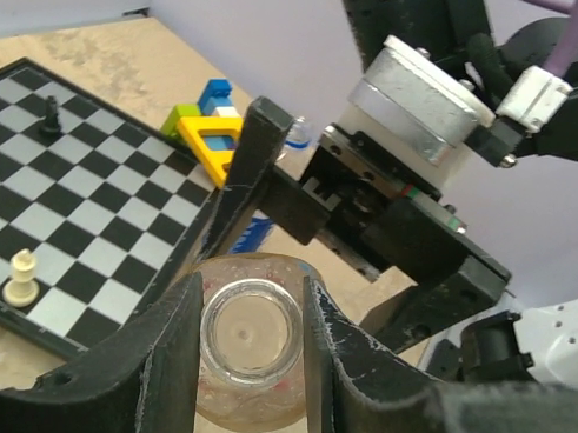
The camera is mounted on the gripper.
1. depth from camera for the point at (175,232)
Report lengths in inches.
19.9
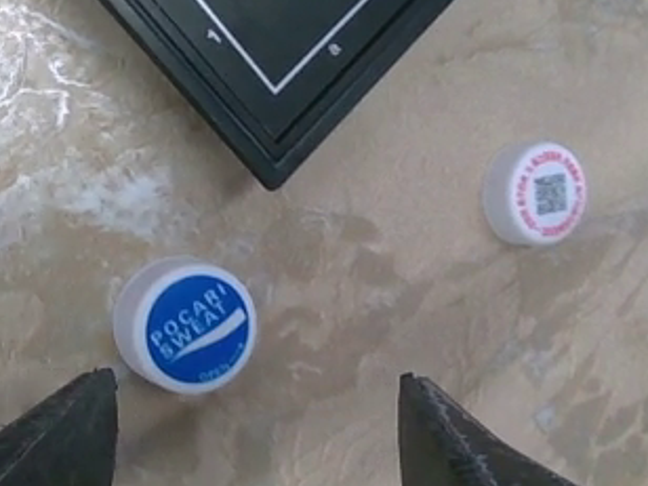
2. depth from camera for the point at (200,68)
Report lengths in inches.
6.8
